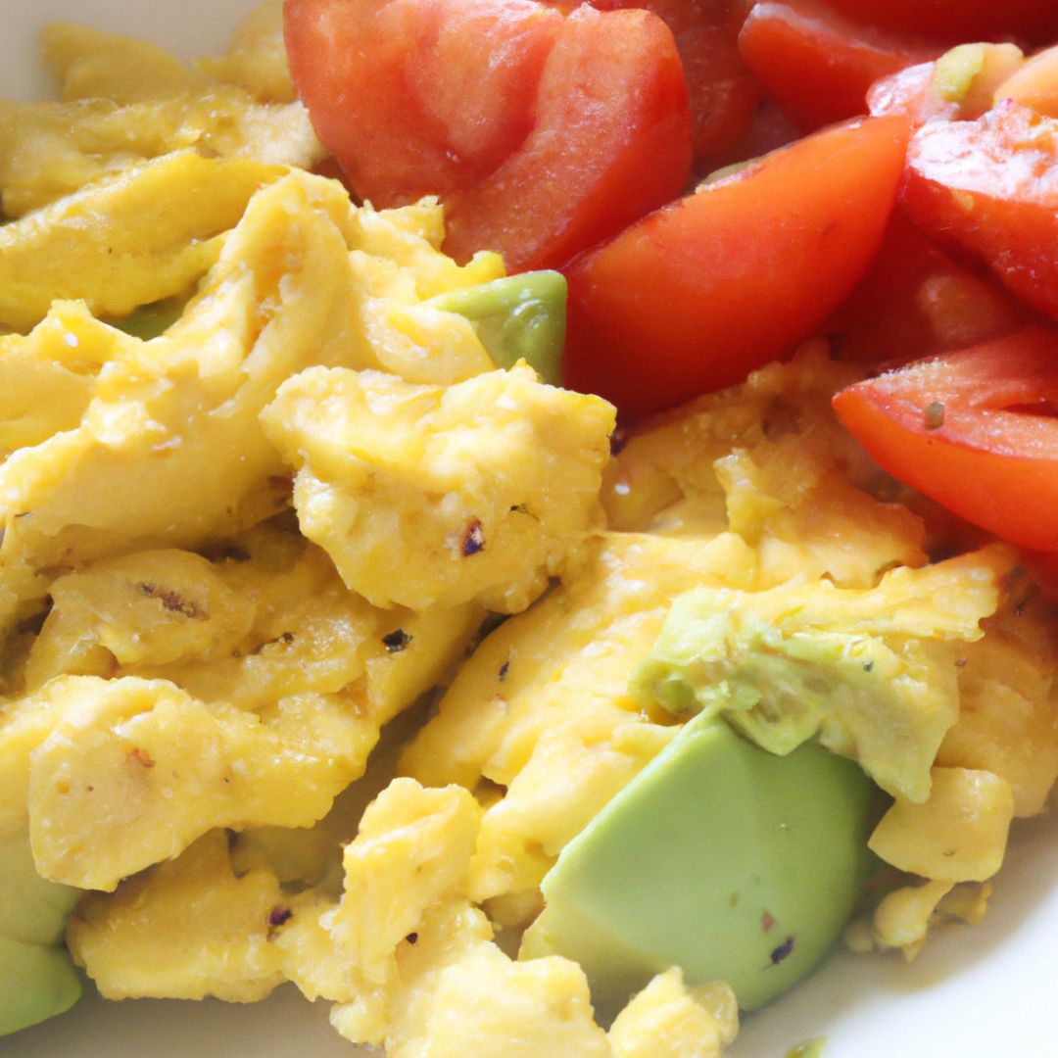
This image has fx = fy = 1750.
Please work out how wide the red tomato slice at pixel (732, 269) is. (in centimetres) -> 1.8 centimetres
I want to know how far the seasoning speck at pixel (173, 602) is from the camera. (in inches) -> 6.1 inches
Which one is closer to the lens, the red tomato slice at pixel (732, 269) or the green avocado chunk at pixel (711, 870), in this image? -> the green avocado chunk
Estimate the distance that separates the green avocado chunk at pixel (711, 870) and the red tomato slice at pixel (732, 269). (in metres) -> 0.058 metres
